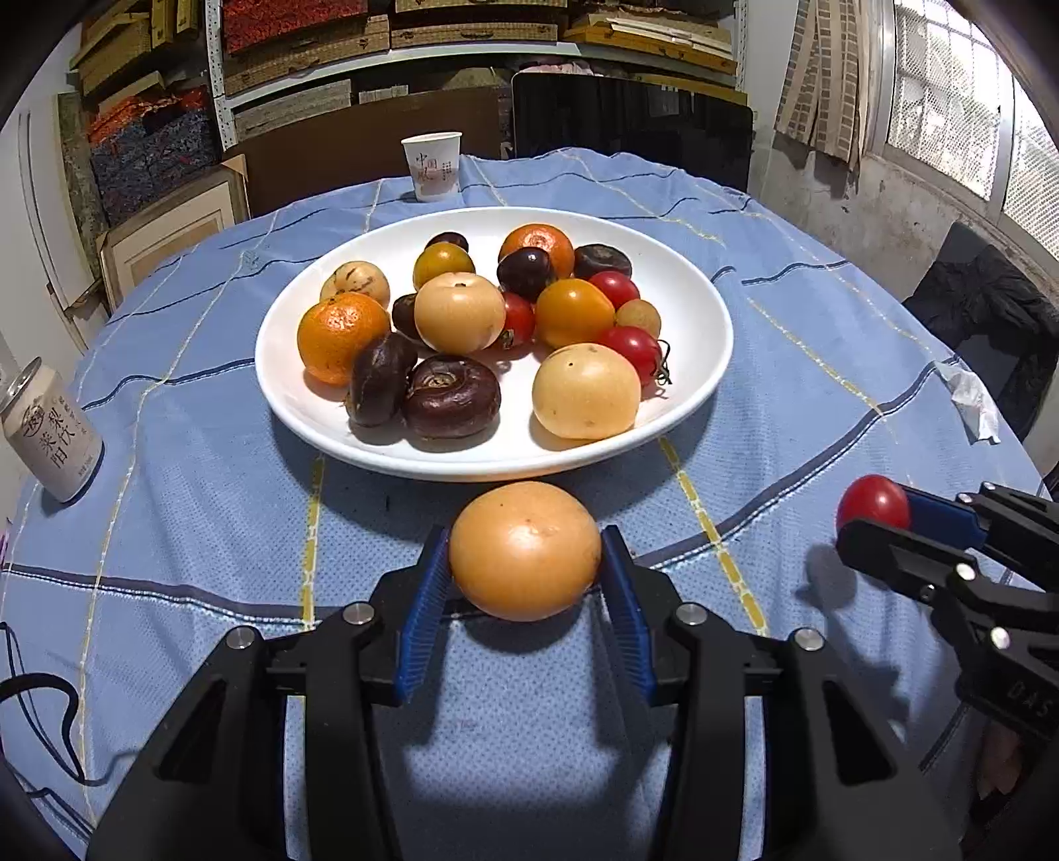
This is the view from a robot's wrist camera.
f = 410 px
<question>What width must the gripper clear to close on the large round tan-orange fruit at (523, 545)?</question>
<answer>~42mm</answer>
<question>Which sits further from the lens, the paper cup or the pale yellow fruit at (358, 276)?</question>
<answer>the paper cup</answer>
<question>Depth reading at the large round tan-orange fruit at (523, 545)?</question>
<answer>~102mm</answer>
